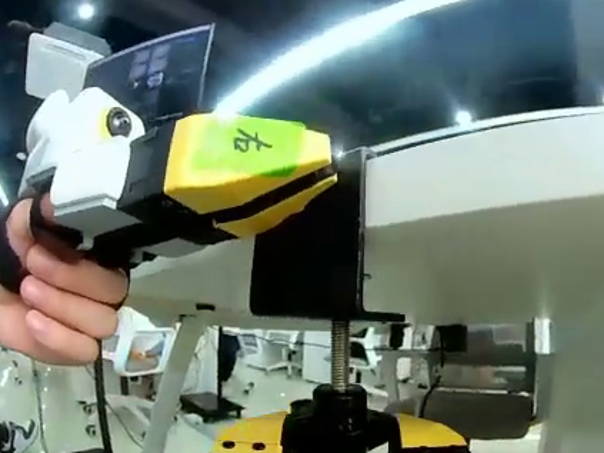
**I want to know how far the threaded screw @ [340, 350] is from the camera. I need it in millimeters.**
Approx. 99 mm

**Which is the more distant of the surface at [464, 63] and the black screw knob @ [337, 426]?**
The surface at [464, 63]

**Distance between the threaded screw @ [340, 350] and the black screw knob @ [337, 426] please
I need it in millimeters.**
Approx. 27 mm

